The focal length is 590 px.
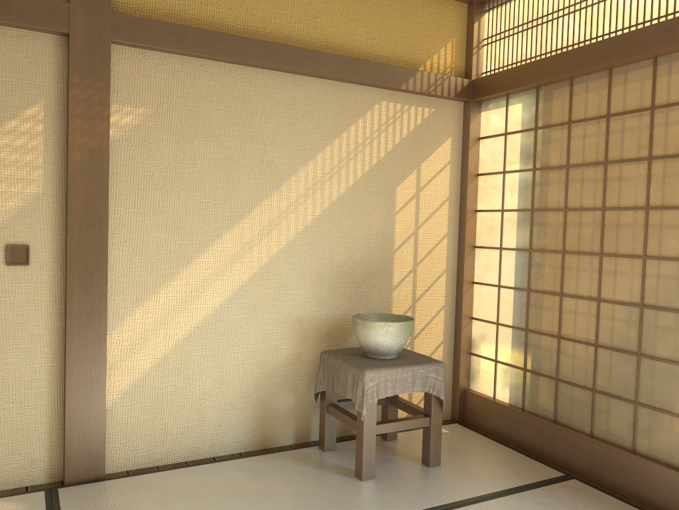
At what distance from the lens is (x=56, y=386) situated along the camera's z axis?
2.96m

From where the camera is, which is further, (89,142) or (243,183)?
(243,183)

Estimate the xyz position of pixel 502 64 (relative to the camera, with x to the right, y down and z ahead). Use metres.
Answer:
(1.08, -1.26, 3.88)

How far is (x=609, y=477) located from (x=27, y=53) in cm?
363

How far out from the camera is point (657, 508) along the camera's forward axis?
2.87 m

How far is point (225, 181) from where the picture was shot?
331cm

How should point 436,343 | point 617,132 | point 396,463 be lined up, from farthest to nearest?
point 436,343 → point 396,463 → point 617,132

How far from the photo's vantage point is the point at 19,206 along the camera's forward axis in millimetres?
2846

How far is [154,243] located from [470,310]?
219cm

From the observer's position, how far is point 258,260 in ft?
11.3

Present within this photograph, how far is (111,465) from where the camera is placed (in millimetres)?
3109

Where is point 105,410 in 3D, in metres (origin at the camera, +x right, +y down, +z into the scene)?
(-1.20, 0.79, 3.01)

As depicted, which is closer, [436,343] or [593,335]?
[593,335]

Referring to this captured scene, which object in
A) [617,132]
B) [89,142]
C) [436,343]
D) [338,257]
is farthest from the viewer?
[436,343]

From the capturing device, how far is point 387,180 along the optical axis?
382 cm

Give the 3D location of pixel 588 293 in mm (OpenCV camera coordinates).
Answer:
(1390, 213, 3283)

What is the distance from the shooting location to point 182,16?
3153mm

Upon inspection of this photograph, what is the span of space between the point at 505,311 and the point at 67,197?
2.68 m

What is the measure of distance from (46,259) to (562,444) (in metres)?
2.97

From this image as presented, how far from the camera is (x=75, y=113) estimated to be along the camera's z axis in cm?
287

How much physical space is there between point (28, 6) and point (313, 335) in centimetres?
228

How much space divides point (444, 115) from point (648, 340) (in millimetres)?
1929

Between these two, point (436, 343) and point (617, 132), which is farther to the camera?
point (436, 343)
